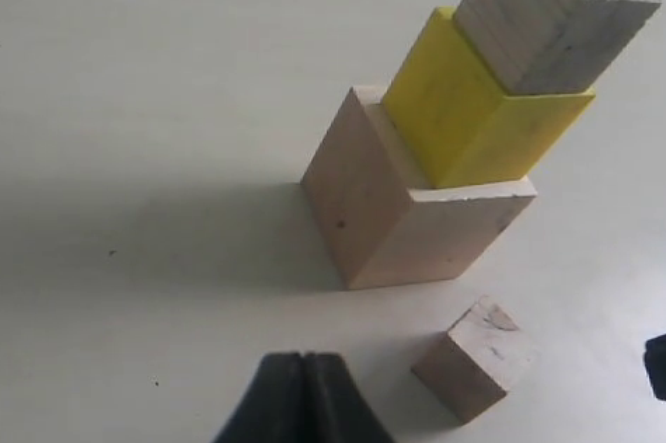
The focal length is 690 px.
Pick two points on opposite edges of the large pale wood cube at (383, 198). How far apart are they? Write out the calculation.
Actual size ≈ 10.7 cm
Endpoints: (315, 155), (476, 257)
Apparent size = sqrt((476 - 315)^2 + (257 - 155)^2) = 191 px
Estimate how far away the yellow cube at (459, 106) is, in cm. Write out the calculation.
Actual size ≈ 8.0 cm
Endpoints: (399, 71), (542, 155)
Apparent size = sqrt((542 - 399)^2 + (155 - 71)^2) = 166 px
Depth = focal length * actual size / apparent size = 690 * 8.0 / 166 = 33.3 cm
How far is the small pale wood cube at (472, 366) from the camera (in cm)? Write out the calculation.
Actual size ≈ 5.4 cm
Endpoints: (438, 399), (515, 325)
Apparent size = sqrt((515 - 438)^2 + (399 - 325)^2) = 107 px
Depth = focal length * actual size / apparent size = 690 * 5.4 / 107 = 34.8 cm
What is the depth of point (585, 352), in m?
0.412
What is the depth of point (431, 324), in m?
0.382
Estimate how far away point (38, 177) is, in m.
0.348
